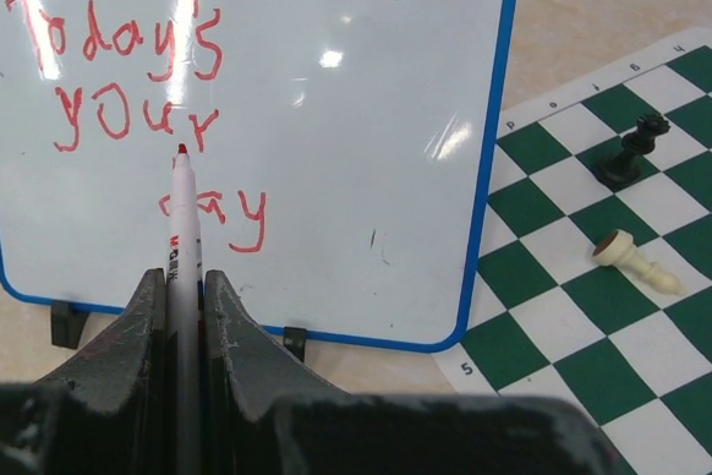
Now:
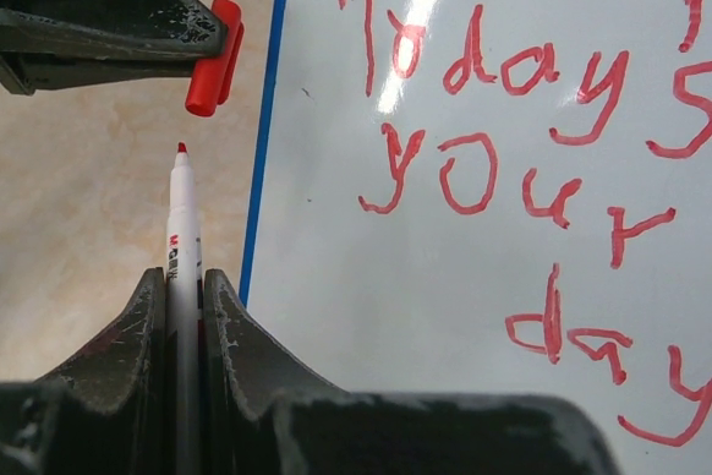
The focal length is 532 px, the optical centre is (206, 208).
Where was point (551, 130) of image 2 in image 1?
[148, 74]
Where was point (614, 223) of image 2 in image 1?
[194, 124]
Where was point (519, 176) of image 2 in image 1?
[140, 107]
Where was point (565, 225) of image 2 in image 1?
[171, 132]
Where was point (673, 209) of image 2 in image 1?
[217, 110]
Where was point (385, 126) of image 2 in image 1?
[57, 89]
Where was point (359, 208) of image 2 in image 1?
[55, 151]
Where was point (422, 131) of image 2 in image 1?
[80, 88]
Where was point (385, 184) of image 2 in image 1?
[68, 129]
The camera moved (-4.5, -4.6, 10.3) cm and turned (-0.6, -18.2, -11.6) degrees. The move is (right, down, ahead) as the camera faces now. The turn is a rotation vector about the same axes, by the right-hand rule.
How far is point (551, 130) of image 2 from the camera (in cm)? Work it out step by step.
Same point in image 1: (148, 74)
Lens distortion: small
Without the rotation = (148, 74) rotated by (0.6, 18.2, 11.6) degrees = (348, 73)
Parallax in x = 348 - 551 = -203 px
Pixels from centre = 348 - 206 = 142 px
Depth = (focal length · move right - pixels from centre · move ahead) / parallax = (532 · (-4.5) - 142 · 10.3) / (-203) = (-2394 - 1462.6) / (-203) = -3856.6 / (-203) = 19.0 cm
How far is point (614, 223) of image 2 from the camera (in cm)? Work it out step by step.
Same point in image 1: (194, 124)
Lens distortion: too large to triangulate
Depth ≈ 18.0 cm
